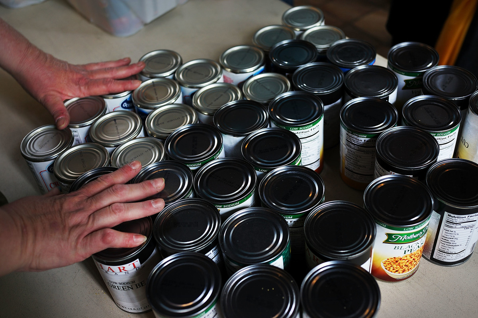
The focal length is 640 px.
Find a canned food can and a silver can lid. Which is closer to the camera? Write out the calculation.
Canned food can: at (398, 225), depth ≈ 67.1 cm
Silver can lid: at (79, 161), depth ≈ 82.9 cm
Compare the depths: 67.1 < 82.9
Closer to the camera: canned food can
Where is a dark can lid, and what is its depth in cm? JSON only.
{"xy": [398, 200], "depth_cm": 70.0}
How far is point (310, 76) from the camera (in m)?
0.890
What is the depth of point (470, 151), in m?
0.803
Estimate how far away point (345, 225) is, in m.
0.685
